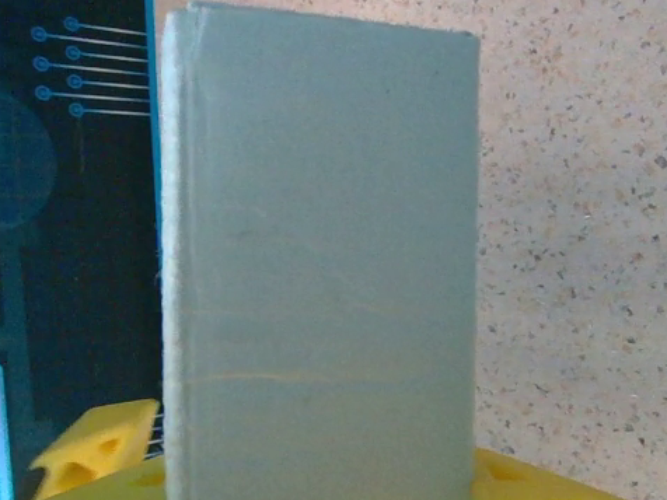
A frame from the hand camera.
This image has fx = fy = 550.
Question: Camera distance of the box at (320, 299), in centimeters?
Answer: About 6.9 cm.

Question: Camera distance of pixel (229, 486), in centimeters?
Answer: About 6.6 cm.

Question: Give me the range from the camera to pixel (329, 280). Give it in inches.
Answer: About 2.7 in.

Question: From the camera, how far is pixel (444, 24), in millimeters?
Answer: About 268 mm.

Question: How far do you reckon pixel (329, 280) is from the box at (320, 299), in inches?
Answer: About 0.1 in.

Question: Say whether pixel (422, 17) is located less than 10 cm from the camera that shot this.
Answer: No.

